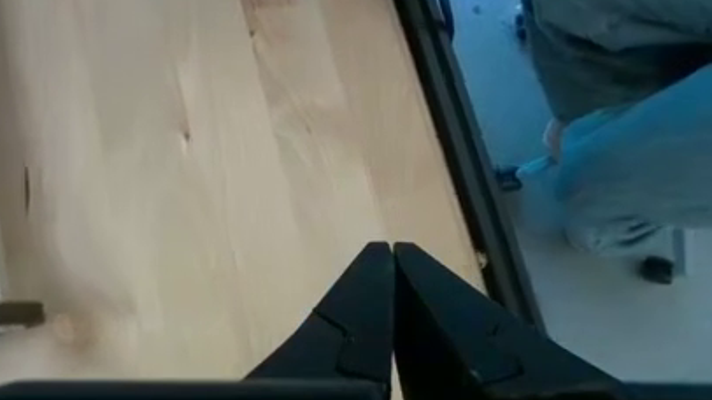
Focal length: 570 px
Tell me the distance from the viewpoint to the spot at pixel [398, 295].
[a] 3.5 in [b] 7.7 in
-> [a]
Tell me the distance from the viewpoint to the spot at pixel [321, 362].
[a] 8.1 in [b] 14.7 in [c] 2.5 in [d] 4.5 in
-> [c]
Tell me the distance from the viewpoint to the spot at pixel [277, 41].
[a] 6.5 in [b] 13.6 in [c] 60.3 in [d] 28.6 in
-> [b]
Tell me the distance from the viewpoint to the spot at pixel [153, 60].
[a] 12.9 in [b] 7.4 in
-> [a]
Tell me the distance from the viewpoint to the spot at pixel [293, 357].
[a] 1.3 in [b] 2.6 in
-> [b]
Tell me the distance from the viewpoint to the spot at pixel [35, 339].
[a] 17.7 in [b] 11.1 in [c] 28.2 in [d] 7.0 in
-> [b]
